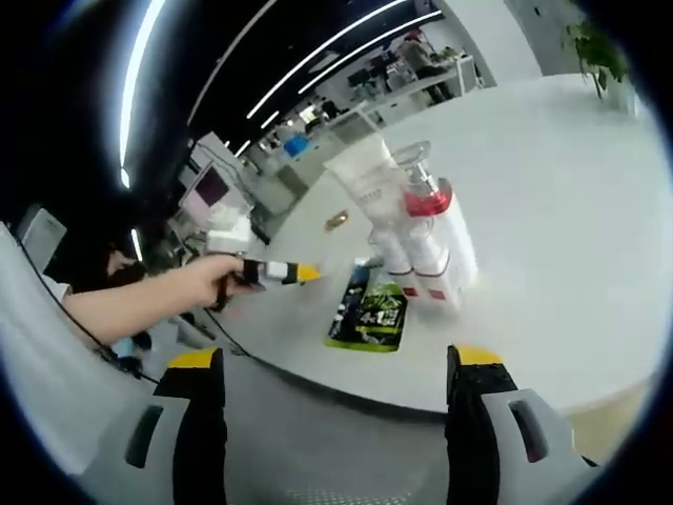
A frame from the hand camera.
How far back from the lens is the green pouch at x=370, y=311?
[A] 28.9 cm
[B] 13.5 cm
A
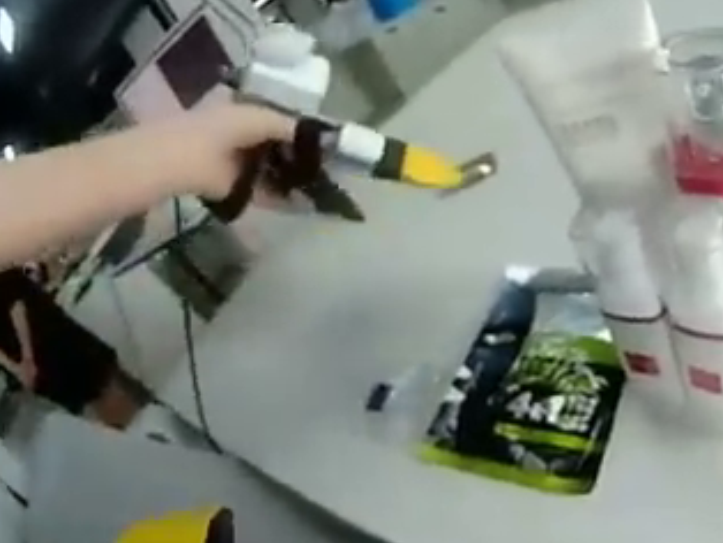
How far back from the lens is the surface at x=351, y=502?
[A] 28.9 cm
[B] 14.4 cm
A
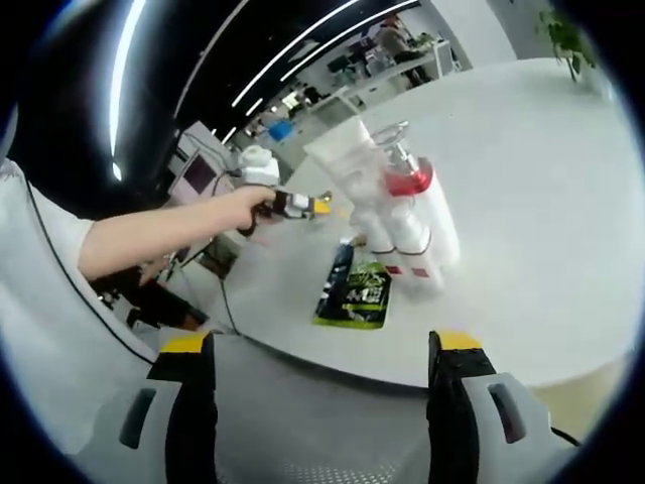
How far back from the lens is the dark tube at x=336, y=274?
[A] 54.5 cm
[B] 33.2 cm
B
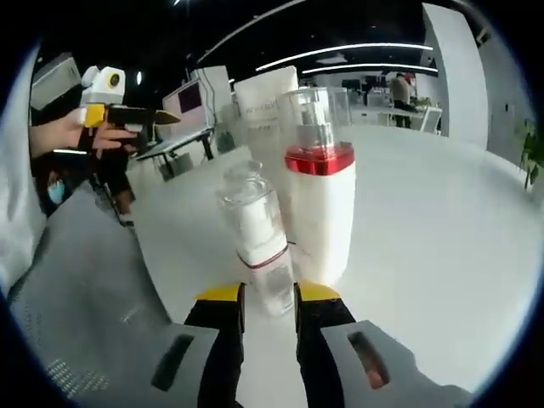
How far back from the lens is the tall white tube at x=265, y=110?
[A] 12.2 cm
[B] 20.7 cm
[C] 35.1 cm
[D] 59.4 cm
A
